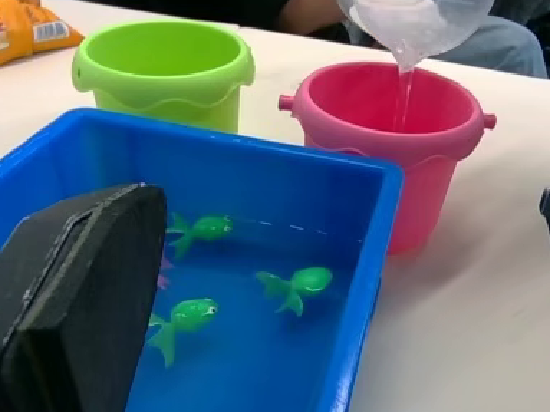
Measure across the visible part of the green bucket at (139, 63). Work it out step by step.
True size ≈ 10.8 cm
Edges: (76, 51), (248, 84)
Apparent size = √((248 - 76)² + (84 - 51)²) = 175 px
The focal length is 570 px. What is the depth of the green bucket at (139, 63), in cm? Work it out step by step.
Depth = focal length · true size / apparent size = 570 · 10.8 / 175 = 35.2 cm
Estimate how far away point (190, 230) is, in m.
0.336
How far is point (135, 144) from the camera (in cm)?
32.0
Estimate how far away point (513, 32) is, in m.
0.898
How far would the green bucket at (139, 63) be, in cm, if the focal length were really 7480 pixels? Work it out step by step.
Depth = focal length · true size / apparent size = 7480 · 10.8 / 175 = 461.6 cm
